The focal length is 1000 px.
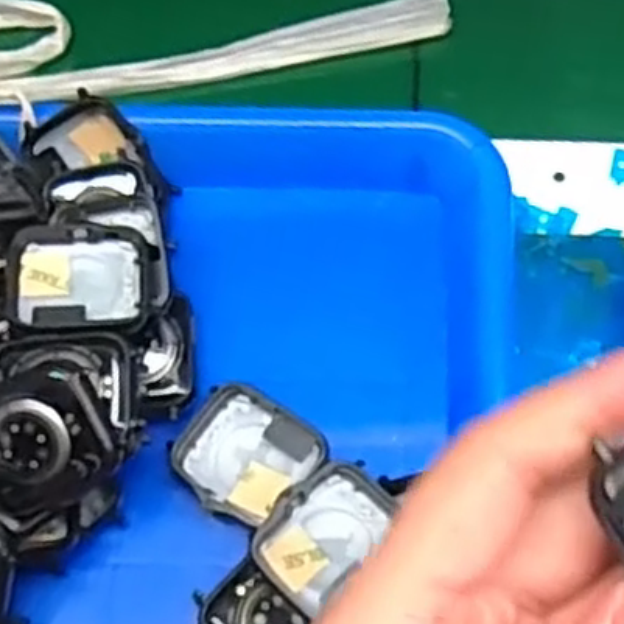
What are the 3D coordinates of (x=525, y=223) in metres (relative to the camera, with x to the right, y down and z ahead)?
(0.078, -0.033, 0.363)

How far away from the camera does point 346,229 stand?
36.6cm

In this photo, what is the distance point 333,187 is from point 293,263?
0.032 metres

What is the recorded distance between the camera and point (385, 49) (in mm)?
405

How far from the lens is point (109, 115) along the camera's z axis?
35.2 centimetres

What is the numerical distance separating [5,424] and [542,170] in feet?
0.688

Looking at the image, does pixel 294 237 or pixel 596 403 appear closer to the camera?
pixel 596 403

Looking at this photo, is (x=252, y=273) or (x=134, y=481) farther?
(x=252, y=273)

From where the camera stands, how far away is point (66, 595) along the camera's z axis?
1.033 ft

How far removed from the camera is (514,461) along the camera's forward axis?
7.08 inches

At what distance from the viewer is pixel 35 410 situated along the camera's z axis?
290 mm

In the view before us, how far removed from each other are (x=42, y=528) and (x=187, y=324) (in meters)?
0.078

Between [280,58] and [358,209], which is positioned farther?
[280,58]

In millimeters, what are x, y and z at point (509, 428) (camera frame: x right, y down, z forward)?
(36, 21, 182)

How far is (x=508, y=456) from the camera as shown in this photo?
0.180m

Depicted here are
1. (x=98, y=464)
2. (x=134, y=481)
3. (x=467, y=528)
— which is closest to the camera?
(x=467, y=528)

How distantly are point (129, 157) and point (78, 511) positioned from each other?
0.121 metres

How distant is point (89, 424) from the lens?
287mm

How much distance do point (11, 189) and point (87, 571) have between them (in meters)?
0.128

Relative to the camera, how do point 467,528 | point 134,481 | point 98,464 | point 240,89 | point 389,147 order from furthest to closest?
1. point 240,89
2. point 389,147
3. point 134,481
4. point 98,464
5. point 467,528

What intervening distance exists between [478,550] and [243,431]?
6.23 inches

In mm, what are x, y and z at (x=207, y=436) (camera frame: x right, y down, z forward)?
(-34, 40, 328)

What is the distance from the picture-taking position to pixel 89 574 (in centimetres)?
31.7
